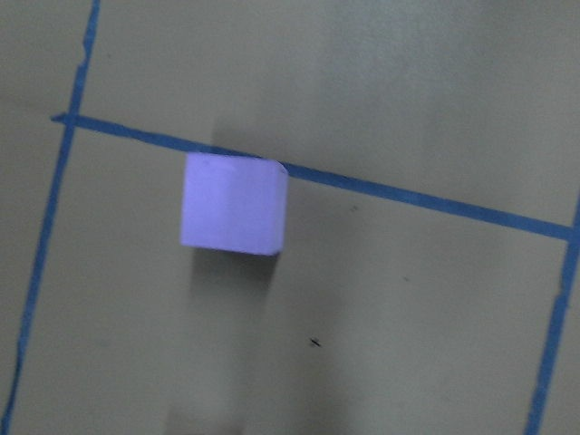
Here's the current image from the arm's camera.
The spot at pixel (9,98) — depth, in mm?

351

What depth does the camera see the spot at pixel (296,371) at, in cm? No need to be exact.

32

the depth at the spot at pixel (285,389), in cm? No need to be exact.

32

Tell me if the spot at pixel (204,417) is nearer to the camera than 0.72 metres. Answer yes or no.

Yes

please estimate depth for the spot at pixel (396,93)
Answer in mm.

315

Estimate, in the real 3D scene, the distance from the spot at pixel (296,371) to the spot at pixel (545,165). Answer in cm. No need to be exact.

24

